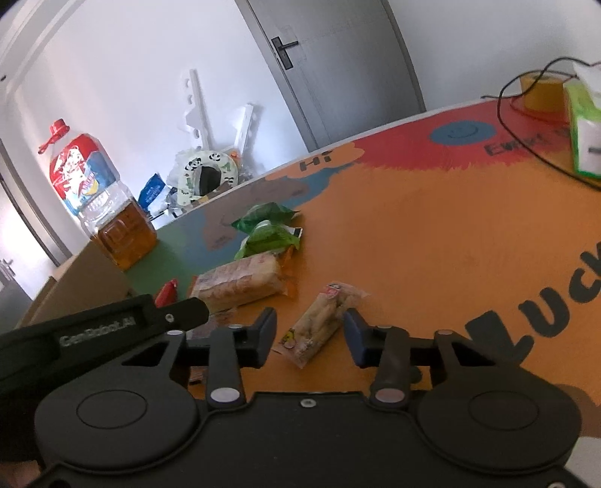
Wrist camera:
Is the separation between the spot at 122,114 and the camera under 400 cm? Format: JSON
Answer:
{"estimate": true}
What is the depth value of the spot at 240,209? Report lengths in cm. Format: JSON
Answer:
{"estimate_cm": 38.9}
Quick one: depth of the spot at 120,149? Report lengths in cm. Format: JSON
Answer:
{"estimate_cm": 166.8}
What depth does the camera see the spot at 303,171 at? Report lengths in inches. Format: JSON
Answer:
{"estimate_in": 16.0}
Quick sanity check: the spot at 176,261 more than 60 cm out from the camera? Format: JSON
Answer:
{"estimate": false}
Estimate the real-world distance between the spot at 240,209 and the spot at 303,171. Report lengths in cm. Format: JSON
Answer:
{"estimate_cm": 10.7}
